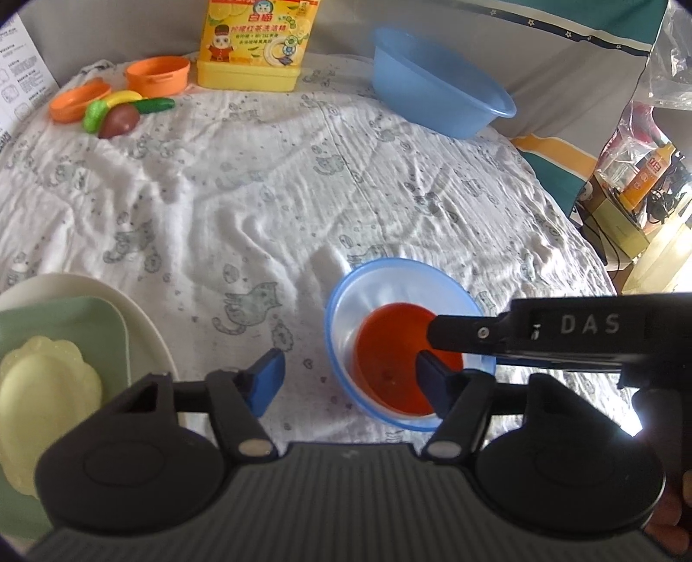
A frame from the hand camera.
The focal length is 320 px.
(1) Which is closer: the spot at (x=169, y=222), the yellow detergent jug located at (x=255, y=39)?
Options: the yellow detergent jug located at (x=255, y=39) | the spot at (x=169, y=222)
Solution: the spot at (x=169, y=222)
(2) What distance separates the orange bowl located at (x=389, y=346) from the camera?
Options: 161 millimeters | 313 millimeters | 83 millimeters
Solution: 161 millimeters
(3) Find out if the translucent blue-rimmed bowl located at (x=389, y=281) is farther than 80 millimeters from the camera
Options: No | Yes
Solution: Yes
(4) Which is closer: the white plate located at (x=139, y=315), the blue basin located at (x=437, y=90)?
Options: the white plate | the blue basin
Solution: the white plate
